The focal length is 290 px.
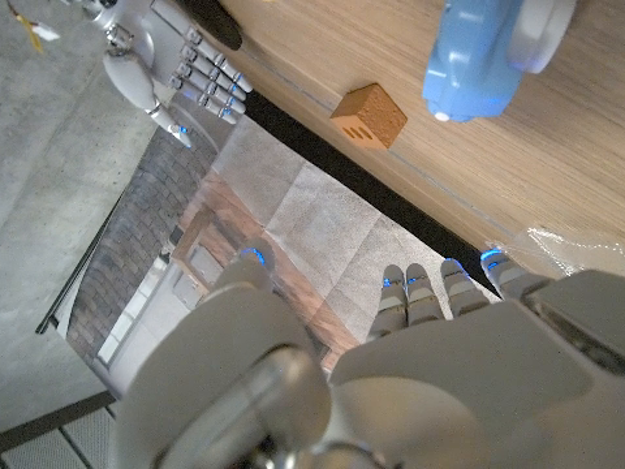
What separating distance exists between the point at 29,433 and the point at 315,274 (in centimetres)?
145.8

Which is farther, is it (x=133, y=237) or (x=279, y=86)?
(x=133, y=237)

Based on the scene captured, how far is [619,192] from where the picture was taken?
0.589 feet

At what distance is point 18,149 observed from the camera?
797mm

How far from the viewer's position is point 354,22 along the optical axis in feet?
0.820

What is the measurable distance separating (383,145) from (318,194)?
1.314 feet

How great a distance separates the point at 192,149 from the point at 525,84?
84.1 cm

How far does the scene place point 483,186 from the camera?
326mm

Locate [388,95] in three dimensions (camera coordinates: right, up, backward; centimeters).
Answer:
(8.4, 13.7, -31.1)

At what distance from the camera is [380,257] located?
2.127 feet

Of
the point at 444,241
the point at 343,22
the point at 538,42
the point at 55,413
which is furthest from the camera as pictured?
the point at 55,413

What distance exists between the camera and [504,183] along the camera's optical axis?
0.284 metres

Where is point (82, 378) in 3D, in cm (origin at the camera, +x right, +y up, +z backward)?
(-103.9, -61.1, -143.4)

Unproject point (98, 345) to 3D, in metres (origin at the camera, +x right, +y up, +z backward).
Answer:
(-0.605, -0.296, -0.895)

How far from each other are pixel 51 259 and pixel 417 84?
1192 mm

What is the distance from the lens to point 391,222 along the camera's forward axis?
650 mm

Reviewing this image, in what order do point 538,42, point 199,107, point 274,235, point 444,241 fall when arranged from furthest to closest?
point 199,107 → point 274,235 → point 444,241 → point 538,42

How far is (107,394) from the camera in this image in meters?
1.612

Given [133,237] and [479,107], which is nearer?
[479,107]

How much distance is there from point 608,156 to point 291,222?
0.619 metres

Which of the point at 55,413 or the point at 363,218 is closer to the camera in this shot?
the point at 363,218

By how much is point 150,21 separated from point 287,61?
17.2 cm

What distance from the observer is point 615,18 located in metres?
0.111
